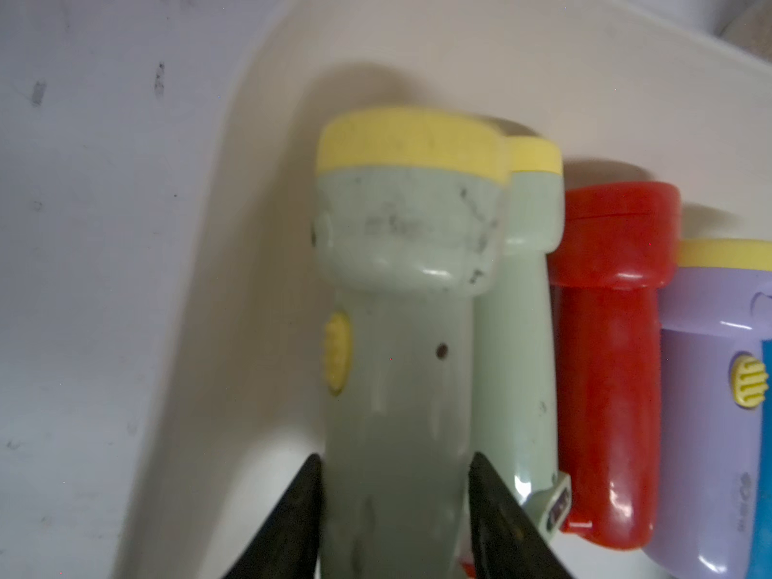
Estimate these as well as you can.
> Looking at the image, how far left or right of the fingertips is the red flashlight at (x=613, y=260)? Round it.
right: 0.08 metres
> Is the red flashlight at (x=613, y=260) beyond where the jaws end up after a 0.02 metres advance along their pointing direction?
yep
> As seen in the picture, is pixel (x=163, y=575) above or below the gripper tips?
below
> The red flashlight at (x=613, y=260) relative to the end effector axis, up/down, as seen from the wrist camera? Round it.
up: 0.04 metres
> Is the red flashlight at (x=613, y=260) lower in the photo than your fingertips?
nope
